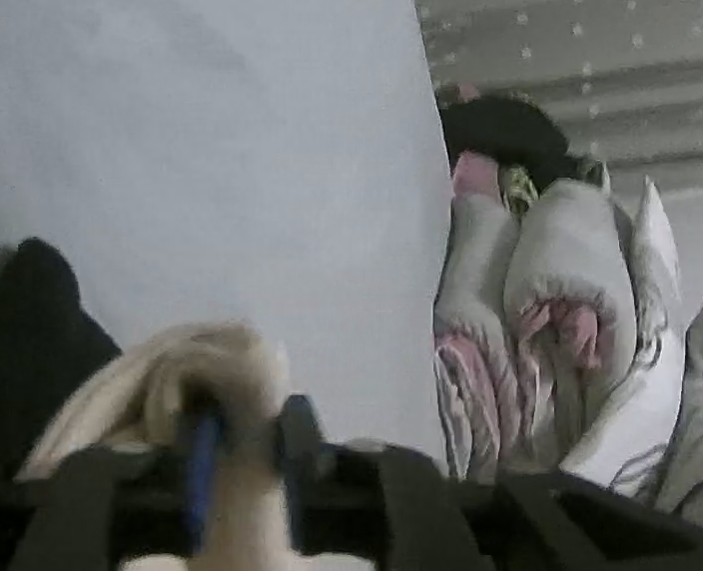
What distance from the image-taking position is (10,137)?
14.8 cm

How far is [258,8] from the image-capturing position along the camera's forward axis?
1.119 ft

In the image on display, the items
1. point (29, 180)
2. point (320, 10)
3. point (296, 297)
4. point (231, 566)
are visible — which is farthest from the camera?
point (320, 10)

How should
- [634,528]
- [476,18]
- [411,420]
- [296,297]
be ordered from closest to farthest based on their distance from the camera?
[634,528] → [296,297] → [411,420] → [476,18]

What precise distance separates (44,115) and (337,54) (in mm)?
375

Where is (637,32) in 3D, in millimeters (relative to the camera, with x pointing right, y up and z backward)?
(875, 731, -2036)

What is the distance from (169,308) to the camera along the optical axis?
221mm

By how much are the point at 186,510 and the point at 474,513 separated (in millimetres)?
38

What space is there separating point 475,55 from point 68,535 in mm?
2220

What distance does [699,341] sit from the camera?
1099 mm

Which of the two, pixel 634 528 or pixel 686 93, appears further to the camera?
pixel 686 93

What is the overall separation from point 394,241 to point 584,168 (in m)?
1.214

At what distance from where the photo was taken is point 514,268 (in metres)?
0.984

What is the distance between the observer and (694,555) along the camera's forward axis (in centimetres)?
7.6

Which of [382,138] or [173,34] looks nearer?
[173,34]

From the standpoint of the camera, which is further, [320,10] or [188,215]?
[320,10]

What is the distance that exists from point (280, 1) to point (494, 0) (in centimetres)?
185.3

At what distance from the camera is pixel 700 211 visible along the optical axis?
224.3 cm

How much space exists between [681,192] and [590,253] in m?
1.512

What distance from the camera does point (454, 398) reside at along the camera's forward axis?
0.900 metres

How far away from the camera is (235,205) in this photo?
0.938 feet

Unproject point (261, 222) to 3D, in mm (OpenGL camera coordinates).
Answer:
(-38, 27, -315)

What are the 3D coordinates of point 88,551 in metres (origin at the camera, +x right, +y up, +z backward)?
(-0.028, -0.030, -0.075)
